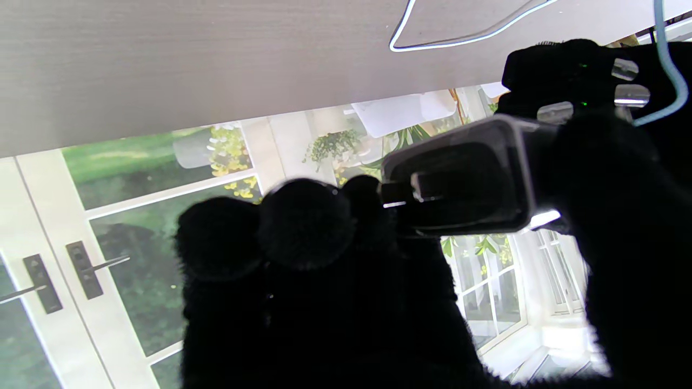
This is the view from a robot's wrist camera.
Input: Compute the depth of the block located at (465, 178) in camera coordinates. Answer in inches. Number only.
Output: 3.3
Input: In the actual world, the block located at (465, 178) is how far from the spot at pixel (149, 335), in inches? Number only.
Output: 19.0
Input: Could you work out the distance between the spot at pixel (202, 260) and the spot at pixel (275, 173), in inches? Number only.
Output: 16.5
Input: The spot at pixel (202, 260) — depth, in inches? Number only.
Output: 2.7
Input: Range to the spot at pixel (332, 137), in inches? Number only.
Output: 20.8
Input: the depth at the spot at pixel (497, 180), in inches? Number only.
Output: 3.1
Input: What depth does the camera see the spot at pixel (149, 335) at, in inches? Number only.
Output: 15.6
Input: What's the z-distance of the spot at pixel (275, 173) from the camera, in inches? Number only.
Output: 18.7
